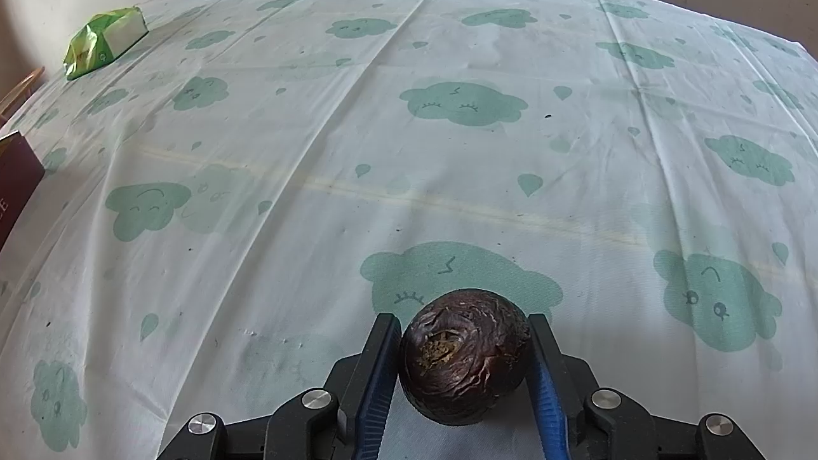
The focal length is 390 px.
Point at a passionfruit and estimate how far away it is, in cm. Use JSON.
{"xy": [466, 356], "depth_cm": 9.6}
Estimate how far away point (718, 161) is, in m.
0.191
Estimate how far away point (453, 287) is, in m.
0.141
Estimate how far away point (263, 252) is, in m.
0.151
